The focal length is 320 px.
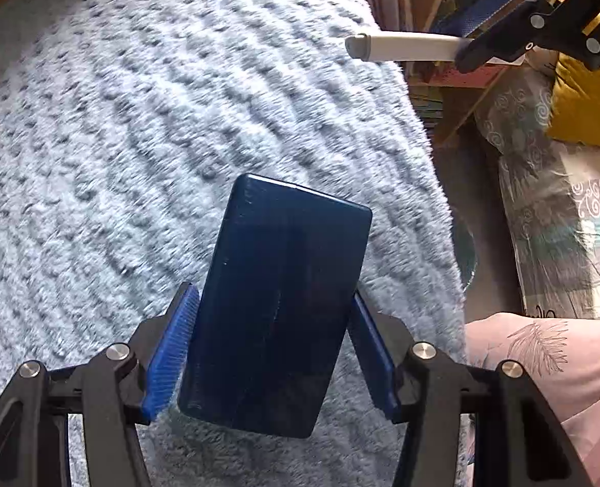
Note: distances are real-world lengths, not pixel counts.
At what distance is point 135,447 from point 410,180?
13.4cm

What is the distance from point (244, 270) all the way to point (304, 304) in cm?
2.3

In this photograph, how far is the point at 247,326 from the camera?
10.0cm

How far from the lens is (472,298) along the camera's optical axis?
82.5 cm

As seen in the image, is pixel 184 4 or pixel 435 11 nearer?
pixel 184 4

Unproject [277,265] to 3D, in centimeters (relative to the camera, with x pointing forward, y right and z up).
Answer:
(10.3, -0.7, -0.7)

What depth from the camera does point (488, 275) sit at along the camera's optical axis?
0.847m

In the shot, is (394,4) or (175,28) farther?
(394,4)

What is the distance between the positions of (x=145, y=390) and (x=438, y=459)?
65mm

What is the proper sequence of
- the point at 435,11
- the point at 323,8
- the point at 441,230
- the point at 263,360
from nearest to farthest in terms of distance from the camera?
the point at 263,360 → the point at 441,230 → the point at 323,8 → the point at 435,11

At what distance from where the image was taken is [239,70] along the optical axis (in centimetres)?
13.3

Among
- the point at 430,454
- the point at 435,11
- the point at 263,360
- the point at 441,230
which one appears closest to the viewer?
the point at 430,454

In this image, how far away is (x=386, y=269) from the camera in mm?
118

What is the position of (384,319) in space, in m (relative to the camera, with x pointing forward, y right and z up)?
(0.091, 0.026, -0.023)

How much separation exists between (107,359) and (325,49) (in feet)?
0.553

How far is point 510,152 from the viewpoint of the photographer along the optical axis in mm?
684

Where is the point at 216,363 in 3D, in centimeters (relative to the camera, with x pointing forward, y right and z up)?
(9.9, -2.7, -4.1)

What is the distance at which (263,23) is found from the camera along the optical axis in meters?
0.146

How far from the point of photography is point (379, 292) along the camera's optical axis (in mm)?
117

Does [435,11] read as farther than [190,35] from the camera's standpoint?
Yes

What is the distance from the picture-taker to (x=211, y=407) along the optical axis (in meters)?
0.103

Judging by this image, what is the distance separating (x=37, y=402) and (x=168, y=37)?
17.9cm

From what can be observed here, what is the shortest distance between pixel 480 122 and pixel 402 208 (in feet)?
2.783
